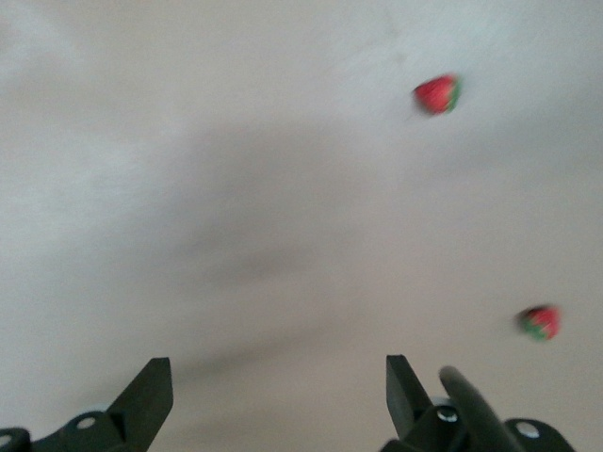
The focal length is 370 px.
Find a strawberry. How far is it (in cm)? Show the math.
Position in the image: (436, 94)
Opposite edges: (419, 102), (459, 89)
Size in the image = sqrt((459 - 419)**2 + (102 - 89)**2) = 42 px
Real size ~ 3.6 cm
Depth = focal length * real size / size in the image = 370 * 3.6 / 42 = 31.7 cm
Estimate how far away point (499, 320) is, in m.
0.396
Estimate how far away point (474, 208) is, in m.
0.360
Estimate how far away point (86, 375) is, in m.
0.447
